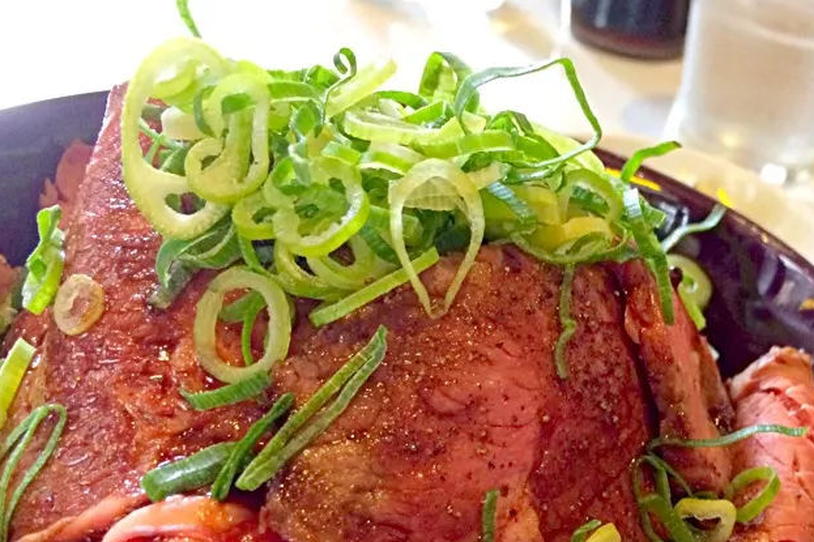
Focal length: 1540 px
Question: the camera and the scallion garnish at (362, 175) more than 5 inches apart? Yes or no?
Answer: yes

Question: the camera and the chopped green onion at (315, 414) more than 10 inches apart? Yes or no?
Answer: no

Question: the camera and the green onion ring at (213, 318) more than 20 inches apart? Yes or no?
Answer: no

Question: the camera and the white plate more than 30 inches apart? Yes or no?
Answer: no

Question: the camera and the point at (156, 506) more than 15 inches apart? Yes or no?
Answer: no

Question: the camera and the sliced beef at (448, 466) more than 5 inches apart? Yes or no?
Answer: yes

